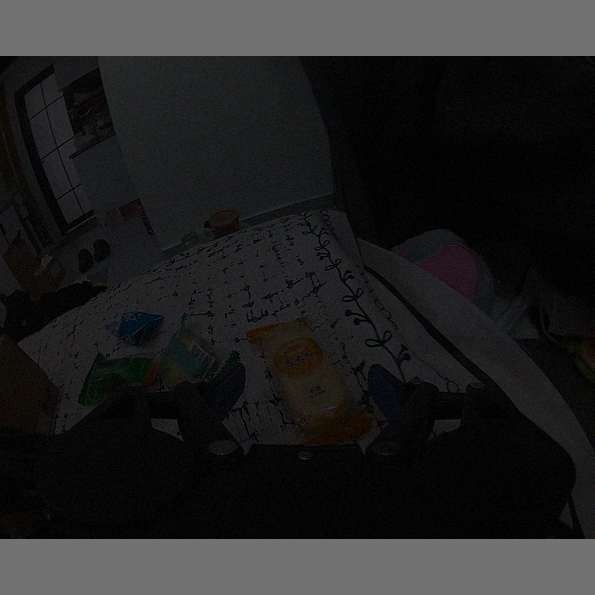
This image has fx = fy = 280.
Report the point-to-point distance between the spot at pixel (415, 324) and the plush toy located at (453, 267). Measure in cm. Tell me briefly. Looks like 5.4 centimeters.
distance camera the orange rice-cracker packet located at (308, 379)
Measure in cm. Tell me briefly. Approximately 16.6 centimeters.
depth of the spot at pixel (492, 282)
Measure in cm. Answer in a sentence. It's about 18.9 centimeters away.
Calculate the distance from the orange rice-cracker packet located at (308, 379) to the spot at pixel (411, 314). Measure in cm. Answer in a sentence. It's about 10.1 centimeters.
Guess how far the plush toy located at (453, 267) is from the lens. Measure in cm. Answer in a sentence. It's roughly 19.1 centimeters from the lens.
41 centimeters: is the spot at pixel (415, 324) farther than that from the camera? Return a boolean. false
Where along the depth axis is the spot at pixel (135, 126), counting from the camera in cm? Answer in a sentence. That's 85.2 centimeters.
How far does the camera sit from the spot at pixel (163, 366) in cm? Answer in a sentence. I'd estimate 20.2 centimeters.
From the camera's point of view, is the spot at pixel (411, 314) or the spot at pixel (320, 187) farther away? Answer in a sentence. The spot at pixel (320, 187) is more distant.
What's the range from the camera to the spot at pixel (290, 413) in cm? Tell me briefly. Around 15.7 centimeters.
